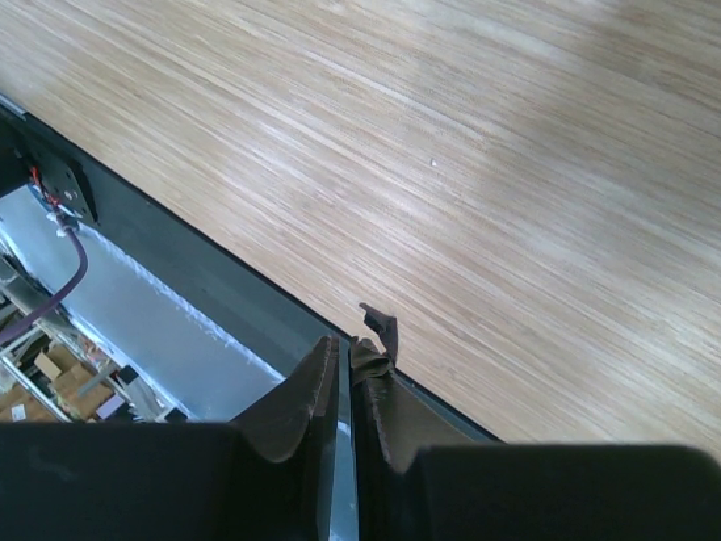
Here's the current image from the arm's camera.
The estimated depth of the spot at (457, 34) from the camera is 0.15 m.
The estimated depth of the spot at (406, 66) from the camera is 0.17 m.
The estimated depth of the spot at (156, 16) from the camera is 0.24 m.
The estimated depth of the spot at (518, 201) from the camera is 0.18 m.
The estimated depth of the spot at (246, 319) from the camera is 0.39 m.
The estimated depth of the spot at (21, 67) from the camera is 0.37 m.
